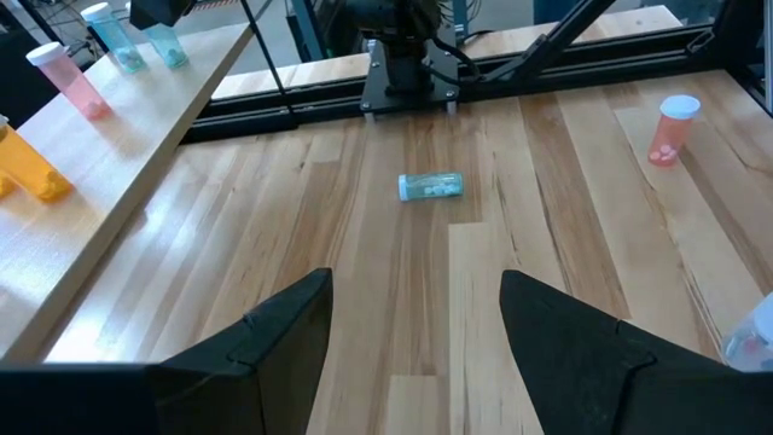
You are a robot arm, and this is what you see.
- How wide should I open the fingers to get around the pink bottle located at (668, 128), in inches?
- 1.0in
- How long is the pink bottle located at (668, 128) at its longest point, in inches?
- 2.6in
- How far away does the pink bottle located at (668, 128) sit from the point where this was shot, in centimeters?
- 34.4cm
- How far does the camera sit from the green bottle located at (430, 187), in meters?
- 0.396m
